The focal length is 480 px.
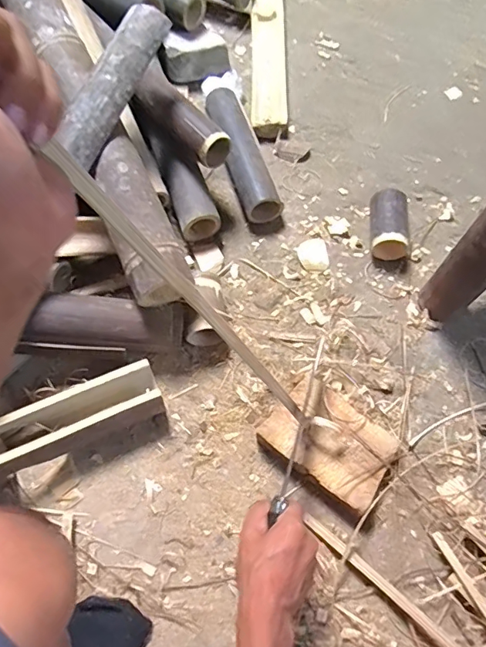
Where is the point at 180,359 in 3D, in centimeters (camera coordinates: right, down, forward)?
(-9.4, 5.6, 71.8)

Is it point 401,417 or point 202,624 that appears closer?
point 202,624

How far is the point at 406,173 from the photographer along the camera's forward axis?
2.843 feet

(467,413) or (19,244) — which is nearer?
(19,244)

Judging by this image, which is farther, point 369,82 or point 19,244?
point 369,82

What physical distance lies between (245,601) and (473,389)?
0.457m

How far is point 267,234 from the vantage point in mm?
819

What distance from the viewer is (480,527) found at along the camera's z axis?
608 millimetres

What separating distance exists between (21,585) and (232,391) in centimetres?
47.0

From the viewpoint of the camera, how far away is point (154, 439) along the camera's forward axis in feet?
2.170

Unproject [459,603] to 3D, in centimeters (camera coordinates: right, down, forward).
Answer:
(26.6, 34.4, 56.8)

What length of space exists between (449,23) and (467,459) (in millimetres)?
928

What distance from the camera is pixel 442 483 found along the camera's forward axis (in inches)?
25.31

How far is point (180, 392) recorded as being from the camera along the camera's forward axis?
0.697 metres

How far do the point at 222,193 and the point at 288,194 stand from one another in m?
0.116

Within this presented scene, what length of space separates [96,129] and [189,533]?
0.548 m

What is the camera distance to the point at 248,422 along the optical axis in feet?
2.227

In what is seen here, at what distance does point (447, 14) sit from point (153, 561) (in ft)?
3.977

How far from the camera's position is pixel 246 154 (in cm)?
80.6

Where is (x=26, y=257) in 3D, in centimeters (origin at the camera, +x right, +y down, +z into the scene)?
(-10.5, -3.1, 23.2)

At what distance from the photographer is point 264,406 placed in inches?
26.93

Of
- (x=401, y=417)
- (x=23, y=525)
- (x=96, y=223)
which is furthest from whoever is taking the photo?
(x=96, y=223)

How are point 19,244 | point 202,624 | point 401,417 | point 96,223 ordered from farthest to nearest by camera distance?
point 96,223 → point 401,417 → point 202,624 → point 19,244
